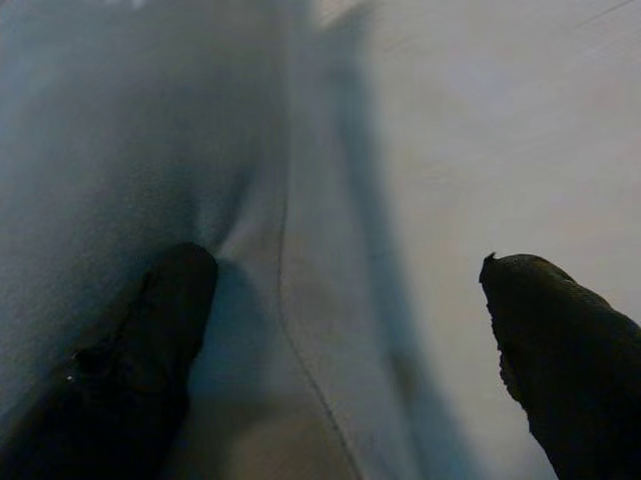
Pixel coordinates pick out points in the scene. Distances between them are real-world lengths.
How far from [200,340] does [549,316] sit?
6.9 centimetres

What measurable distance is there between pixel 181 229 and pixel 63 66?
5.6cm

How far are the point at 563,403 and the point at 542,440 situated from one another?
0.040 feet

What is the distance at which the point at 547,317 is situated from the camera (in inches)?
3.09

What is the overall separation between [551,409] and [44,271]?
0.103 meters

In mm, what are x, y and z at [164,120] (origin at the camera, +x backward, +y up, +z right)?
(-118, 34, -45)

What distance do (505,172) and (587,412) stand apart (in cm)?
14.6

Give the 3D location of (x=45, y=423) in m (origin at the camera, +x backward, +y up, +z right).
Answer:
(-0.055, -0.025, -0.037)

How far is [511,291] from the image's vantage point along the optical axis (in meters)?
0.088

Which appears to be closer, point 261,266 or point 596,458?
point 596,458

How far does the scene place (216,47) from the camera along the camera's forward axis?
4.98 inches

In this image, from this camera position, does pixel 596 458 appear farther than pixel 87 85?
No

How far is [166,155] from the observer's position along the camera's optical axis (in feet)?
0.360

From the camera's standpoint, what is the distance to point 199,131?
0.378 ft

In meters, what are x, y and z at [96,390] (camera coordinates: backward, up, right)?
(-0.060, -0.022, -0.033)

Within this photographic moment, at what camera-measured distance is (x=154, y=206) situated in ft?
0.324

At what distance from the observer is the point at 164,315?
0.248 ft

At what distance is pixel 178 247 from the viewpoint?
0.087 metres

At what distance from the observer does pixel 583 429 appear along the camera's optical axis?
0.066 meters

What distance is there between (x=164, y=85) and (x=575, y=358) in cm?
12.4
